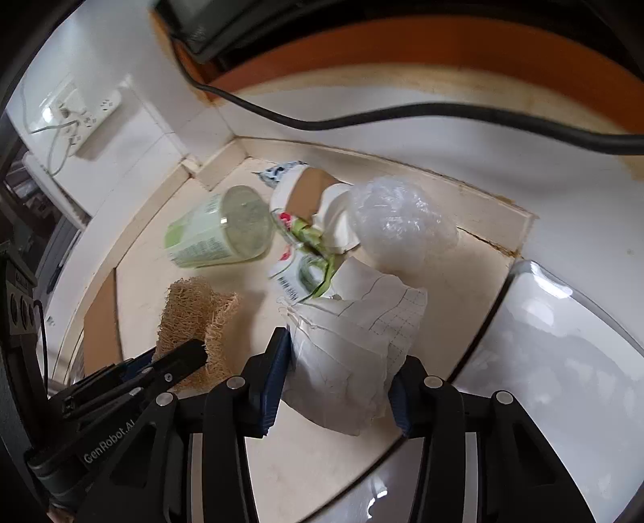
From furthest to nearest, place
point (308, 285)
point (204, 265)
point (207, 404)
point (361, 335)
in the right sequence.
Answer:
point (204, 265) > point (308, 285) > point (361, 335) > point (207, 404)

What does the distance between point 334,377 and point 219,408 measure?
0.045 meters

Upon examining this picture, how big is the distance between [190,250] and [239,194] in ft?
0.220

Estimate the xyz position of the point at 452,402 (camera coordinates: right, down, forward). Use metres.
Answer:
(0.036, 0.038, 0.061)

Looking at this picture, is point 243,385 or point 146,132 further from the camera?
point 146,132

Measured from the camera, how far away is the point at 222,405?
0.062 metres

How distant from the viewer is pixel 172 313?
14.0 cm

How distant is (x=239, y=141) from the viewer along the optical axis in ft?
1.044

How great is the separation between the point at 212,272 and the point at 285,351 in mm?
157

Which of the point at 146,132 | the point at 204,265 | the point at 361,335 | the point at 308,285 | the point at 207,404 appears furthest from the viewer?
the point at 146,132

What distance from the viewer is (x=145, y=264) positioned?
28.8 centimetres

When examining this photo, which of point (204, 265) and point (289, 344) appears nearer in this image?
point (289, 344)

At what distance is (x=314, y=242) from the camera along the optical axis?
0.551 ft

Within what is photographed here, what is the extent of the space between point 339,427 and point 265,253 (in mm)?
147

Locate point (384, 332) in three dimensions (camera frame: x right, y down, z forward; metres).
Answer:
(0.019, 0.021, 0.088)

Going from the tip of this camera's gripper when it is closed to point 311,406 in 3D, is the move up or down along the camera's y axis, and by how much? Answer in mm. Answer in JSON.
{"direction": "down", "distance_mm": 24}

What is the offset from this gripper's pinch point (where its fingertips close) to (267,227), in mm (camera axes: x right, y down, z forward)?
(-58, -78, 79)

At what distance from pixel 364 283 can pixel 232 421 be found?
3.24 inches

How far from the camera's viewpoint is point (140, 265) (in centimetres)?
29.2

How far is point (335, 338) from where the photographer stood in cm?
8.7

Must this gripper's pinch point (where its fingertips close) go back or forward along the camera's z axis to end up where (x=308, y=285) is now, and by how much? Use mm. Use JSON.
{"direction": "forward", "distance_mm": 33}

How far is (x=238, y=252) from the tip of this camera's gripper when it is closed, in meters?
0.111

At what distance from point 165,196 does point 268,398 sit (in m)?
0.479

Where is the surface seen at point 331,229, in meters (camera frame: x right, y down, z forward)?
(-0.001, -0.032, 0.172)

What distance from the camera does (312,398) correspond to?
100 millimetres

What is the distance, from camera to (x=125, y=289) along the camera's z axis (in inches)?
10.84

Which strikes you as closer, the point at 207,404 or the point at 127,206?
the point at 207,404
